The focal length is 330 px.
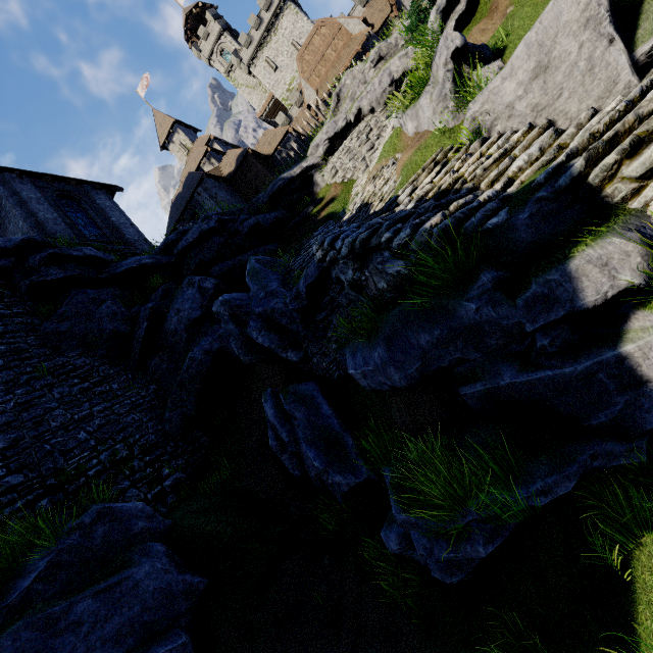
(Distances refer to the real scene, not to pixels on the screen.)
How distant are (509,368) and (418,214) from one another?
2.84m

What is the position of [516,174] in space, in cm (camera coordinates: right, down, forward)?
(290, -231, 497)

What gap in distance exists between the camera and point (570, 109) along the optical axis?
16.4ft

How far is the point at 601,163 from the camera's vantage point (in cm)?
314

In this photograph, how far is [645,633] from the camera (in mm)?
2773

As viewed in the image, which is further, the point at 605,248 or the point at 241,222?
the point at 241,222

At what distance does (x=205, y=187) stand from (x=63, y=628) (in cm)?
2622

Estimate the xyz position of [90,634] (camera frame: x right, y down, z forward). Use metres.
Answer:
(-3.68, 4.79, 5.09)

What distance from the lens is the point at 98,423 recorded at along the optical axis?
11477mm

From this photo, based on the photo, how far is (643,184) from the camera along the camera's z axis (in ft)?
9.98

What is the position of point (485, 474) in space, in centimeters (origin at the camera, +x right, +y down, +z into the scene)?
(182, 171, 375)

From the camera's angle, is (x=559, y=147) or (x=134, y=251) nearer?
(x=559, y=147)

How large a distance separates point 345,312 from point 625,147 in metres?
4.76

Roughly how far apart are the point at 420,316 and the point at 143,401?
12468mm

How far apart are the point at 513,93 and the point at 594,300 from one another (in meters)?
4.86

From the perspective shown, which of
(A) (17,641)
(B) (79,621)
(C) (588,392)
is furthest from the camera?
(B) (79,621)

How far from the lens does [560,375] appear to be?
3.51m

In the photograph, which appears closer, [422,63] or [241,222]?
[422,63]

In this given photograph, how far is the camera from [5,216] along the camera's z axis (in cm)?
1627

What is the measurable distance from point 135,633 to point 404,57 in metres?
22.2

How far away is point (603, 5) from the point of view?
4281mm

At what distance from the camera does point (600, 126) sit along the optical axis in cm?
377

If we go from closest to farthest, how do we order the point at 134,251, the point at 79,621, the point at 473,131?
the point at 79,621 < the point at 473,131 < the point at 134,251
